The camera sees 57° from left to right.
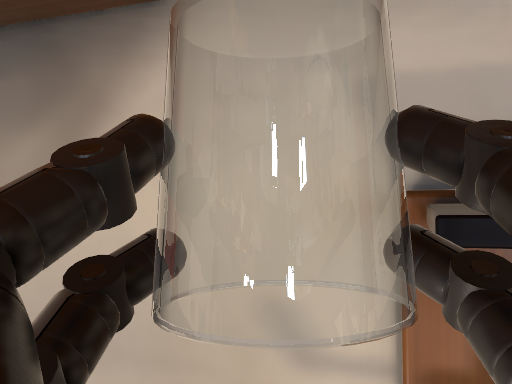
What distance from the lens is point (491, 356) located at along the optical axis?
10.3 centimetres

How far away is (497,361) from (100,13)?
35.6 cm

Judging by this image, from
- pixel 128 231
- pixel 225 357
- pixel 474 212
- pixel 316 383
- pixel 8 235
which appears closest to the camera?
pixel 8 235

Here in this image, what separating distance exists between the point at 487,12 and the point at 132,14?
242mm

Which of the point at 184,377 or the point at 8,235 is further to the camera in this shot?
the point at 184,377

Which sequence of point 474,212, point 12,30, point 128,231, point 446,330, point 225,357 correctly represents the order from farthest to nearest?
1. point 12,30
2. point 128,231
3. point 225,357
4. point 446,330
5. point 474,212

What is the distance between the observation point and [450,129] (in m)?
0.108

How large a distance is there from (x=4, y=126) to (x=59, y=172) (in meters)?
0.346

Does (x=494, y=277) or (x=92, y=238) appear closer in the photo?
(x=494, y=277)

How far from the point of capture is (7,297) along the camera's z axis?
68 mm

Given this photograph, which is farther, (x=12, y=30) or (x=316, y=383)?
(x=12, y=30)

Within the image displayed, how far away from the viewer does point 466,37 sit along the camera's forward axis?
0.926ft

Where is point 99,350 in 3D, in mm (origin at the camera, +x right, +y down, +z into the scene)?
(-38, 38, 114)

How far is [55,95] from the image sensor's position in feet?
1.234

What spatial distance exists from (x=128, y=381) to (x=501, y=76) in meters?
0.331

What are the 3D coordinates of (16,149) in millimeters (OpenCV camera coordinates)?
(-197, -35, 389)

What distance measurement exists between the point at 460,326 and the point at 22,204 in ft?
0.337

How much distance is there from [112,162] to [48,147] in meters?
0.311

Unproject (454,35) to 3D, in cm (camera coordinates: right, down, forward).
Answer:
(11.9, -9.4, 28.4)

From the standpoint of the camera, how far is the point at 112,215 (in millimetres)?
105

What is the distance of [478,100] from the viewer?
0.921ft

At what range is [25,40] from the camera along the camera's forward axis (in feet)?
1.262

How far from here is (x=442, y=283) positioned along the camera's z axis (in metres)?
0.123
